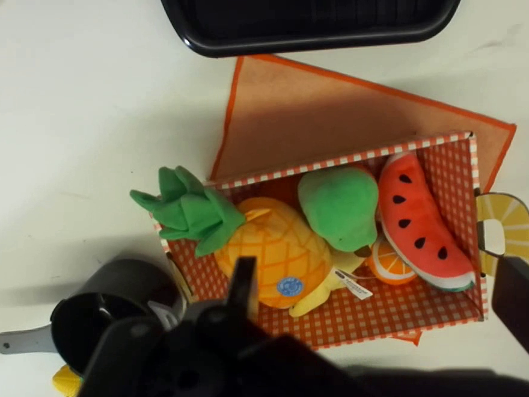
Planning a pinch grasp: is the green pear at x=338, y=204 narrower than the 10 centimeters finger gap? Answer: Yes
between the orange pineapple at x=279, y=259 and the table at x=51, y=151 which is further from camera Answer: The table, by depth.
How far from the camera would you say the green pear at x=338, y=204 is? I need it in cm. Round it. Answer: I'd estimate 34 centimeters.
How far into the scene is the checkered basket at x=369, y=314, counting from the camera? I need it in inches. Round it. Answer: The camera is 17 inches from the checkered basket at x=369, y=314.
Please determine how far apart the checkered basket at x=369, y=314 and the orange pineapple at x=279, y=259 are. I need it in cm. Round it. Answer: It's about 13 centimeters.
